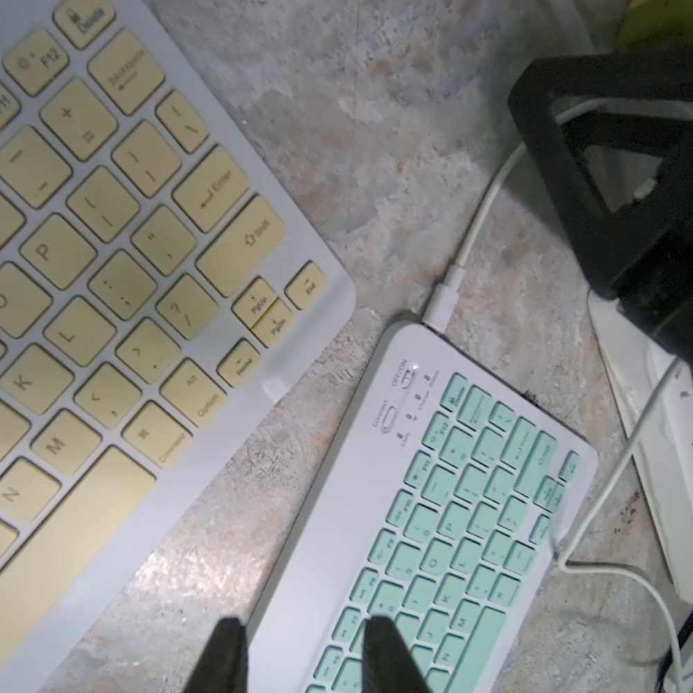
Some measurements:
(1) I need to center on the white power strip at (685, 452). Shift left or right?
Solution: Right.
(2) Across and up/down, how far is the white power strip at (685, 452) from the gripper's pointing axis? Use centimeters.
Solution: Right 19.3 cm and down 4.9 cm.
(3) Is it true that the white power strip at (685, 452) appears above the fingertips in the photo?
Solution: Yes.
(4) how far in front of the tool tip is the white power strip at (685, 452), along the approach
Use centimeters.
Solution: Approximately 12.9 cm.
